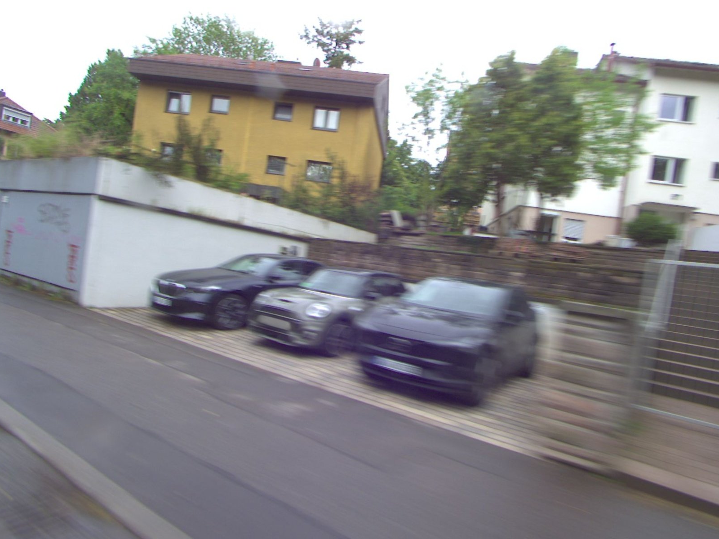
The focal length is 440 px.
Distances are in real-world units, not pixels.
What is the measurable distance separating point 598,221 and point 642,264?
1047 centimetres

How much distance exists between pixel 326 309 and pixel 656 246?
10.5 meters

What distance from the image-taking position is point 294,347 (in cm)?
759

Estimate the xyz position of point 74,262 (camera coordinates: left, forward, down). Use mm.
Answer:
(5980, 9333, -125)

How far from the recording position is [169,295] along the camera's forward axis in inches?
322

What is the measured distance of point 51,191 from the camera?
33.3 ft

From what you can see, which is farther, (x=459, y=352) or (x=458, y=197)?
(x=458, y=197)

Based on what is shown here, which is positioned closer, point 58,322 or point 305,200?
point 58,322

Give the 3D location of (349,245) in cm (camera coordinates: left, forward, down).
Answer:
(30, 1304, -68)

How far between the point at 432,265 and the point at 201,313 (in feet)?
19.3

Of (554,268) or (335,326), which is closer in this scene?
(335,326)

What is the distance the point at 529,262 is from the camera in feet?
33.0

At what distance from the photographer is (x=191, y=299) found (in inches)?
314

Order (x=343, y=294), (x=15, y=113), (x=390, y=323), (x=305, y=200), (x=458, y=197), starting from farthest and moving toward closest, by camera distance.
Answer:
(x=15, y=113)
(x=458, y=197)
(x=305, y=200)
(x=343, y=294)
(x=390, y=323)

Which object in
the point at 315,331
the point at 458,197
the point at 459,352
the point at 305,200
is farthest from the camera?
the point at 458,197

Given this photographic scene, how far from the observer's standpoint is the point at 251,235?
12.1m

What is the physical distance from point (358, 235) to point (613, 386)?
1322 cm

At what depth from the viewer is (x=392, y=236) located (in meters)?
17.2

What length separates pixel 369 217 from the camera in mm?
17070

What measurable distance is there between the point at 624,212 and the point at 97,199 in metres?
22.2

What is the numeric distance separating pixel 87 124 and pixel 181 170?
2.15m

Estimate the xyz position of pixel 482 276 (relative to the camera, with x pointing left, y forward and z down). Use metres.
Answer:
(-2.96, 10.66, 0.15)

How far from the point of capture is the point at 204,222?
1082 cm
